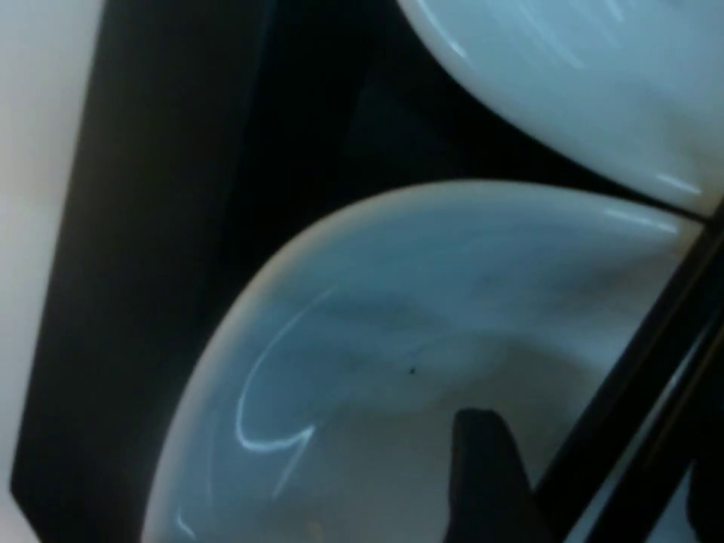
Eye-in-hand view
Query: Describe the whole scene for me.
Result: This is a dim, slightly blurry close-up of two glossy white dishes with curved rims against a black surface. Dark, straight-edged bars run diagonally along the right side, and a dark finger-like shape pokes up from the bottom. A pale area runs down the left edge.
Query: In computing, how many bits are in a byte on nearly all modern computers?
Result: Eight bits
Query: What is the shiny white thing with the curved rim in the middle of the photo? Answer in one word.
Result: Dish
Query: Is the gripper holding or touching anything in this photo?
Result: It isn't clearly holding anything, and I can't tell whether it is touching anything.
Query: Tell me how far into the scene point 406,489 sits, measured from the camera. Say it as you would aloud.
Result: Fourteen centimetres
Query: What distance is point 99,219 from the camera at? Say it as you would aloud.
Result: Twelve centimetres
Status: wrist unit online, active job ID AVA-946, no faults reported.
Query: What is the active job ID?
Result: AVA-946
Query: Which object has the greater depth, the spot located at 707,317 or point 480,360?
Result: Point 480,360
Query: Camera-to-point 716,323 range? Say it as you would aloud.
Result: Eleven centimetres
